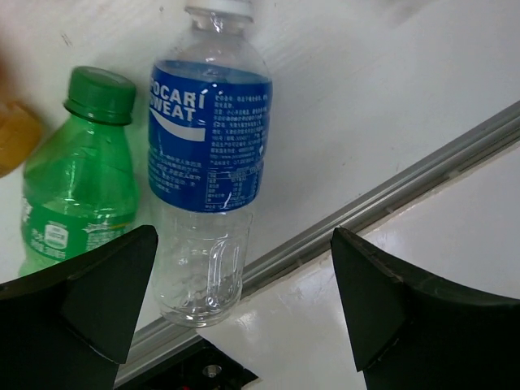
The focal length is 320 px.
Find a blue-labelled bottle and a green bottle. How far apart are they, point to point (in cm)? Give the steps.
Blue-labelled bottle: pixel (210, 154), depth ≈ 14.9 cm
Green bottle: pixel (77, 191), depth ≈ 15.7 cm
Gap in the image plane ≈ 6.9 cm
Depth gap = 15.7 − 14.9 = 0.8 cm
Distance = √(gap in the image plane² + depth gap²) = √(6.9² + 0.8²) = 6.9 cm
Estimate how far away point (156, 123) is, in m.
0.151
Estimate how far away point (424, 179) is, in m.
0.261
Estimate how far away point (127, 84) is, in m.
0.156
